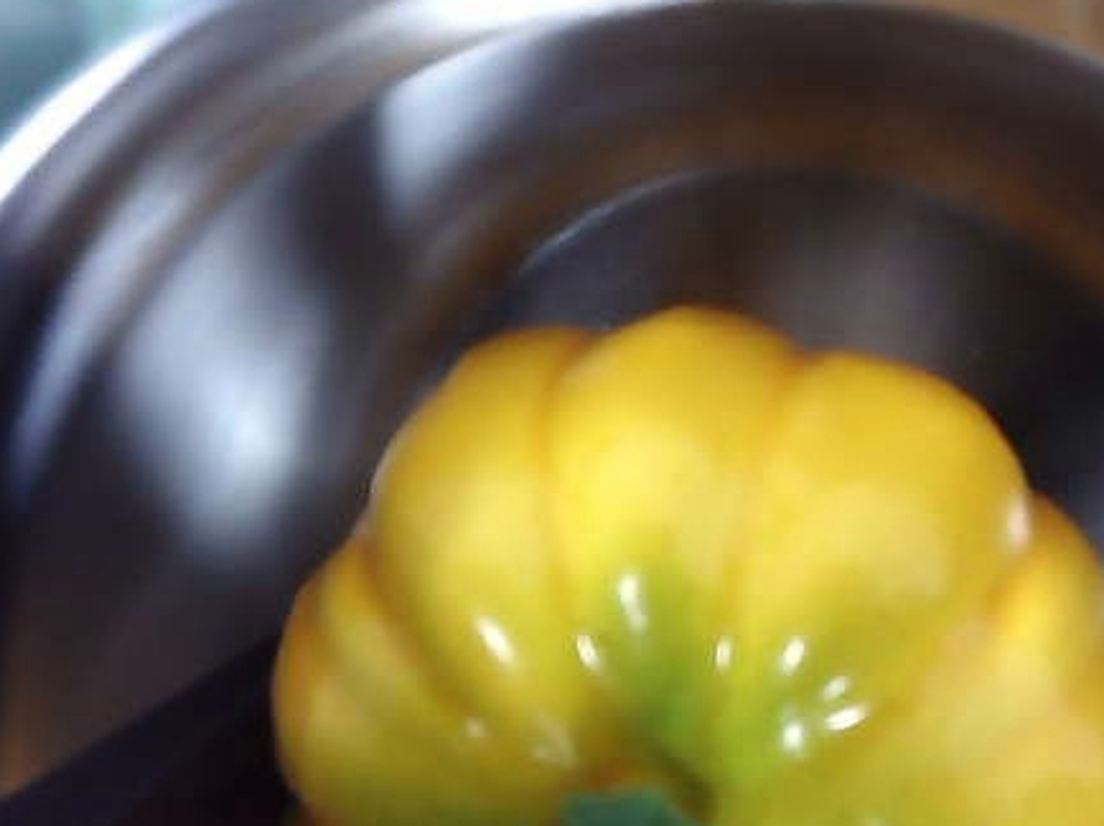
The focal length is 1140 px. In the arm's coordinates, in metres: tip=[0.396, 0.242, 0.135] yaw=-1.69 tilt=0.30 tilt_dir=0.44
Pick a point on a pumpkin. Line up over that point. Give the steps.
Pumpkin: pixel (721, 626)
Spot straight below the gripper: (711, 642)
Gap right in the picture: about 0.007 m
Gap up in the picture: about 0.016 m
Picture right, in the arm's axes = (cos(yaw), sin(yaw)) = (cos(-1.69), sin(-1.69)) = (-0.119, -0.993)
Picture up, in the arm's axes = (-sin(yaw), cos(yaw)) = (0.993, -0.119)
Move = gap right * picture right + gap up * picture up = 0.007 * (-0.119, -0.993) + 0.016 * (0.993, -0.119) = (0.015, -0.009) m
Goal = tip + move = (0.396, 0.242) + (0.015, -0.009) = (0.411, 0.233) m
Distance to move = sqrt(0.015^2 + (-0.009)^2) = 0.017 m
Lined up to begin with (within 0.02 m)? 0.017 < 0.02, so yes
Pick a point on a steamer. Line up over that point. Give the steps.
Steamer: pixel (708, 69)
Spot straight below the gripper: (711, 642)
Gap right in the picture: about -0.002 m
Gap up in the picture: about 0.061 m
Picture right, in the arm's axes = (cos(yaw), sin(yaw)) = (cos(-1.69), sin(-1.69)) = (-0.119, -0.993)
Picture up, in the arm's axes = (-sin(yaw), cos(yaw)) = (0.993, -0.119)
Move = gap right * picture right + gap up * picture up = -0.002 * (-0.119, -0.993) + 0.061 * (0.993, -0.119) = (0.061, -0.005) m
Goal = tip + move = (0.396, 0.242) + (0.061, -0.005) = (0.457, 0.237) m
Distance to move = sqrt(0.061^2 + (-0.005)^2) = 0.061 m
Lined up to begin with (within 0.02 m)? 0.061 >= 0.02, so no
